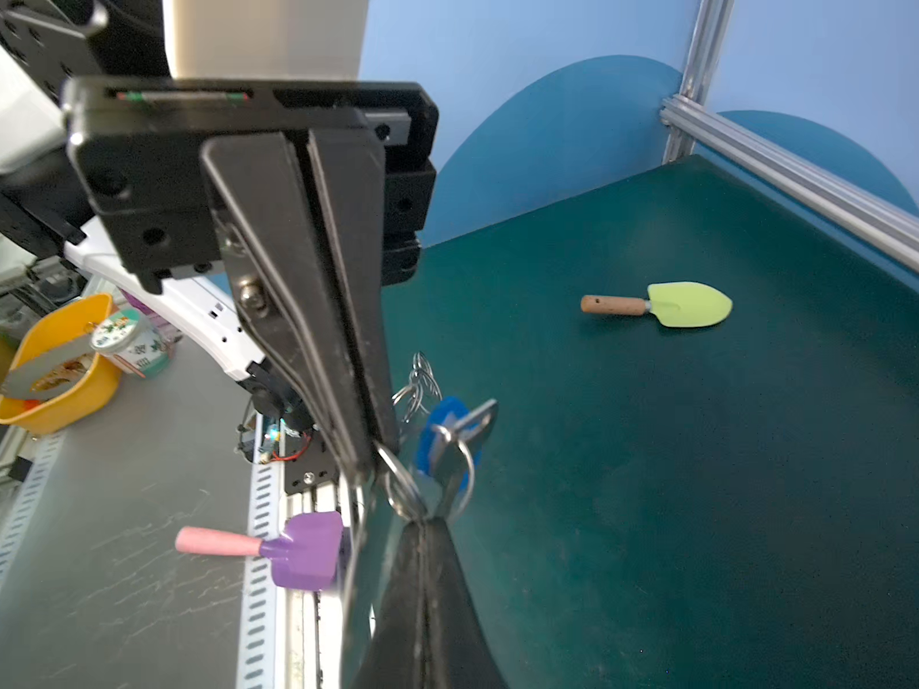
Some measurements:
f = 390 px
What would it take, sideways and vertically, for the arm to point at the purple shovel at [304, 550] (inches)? left: 4.9in, then down: 12.5in
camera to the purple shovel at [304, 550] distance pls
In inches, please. ~16.6in
